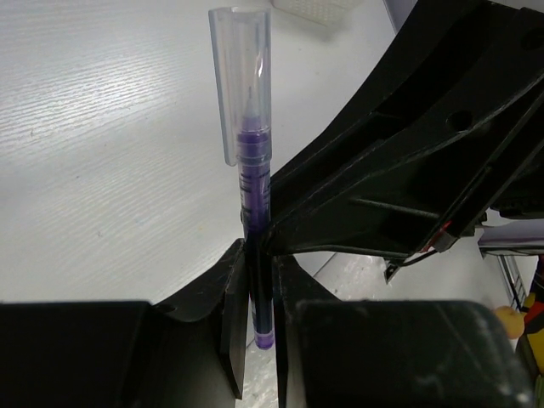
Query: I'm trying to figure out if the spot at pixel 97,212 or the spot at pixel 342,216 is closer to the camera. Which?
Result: spot at pixel 342,216
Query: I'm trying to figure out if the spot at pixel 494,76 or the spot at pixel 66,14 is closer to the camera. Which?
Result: spot at pixel 494,76
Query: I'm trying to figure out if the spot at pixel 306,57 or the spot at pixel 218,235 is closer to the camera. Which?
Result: spot at pixel 218,235
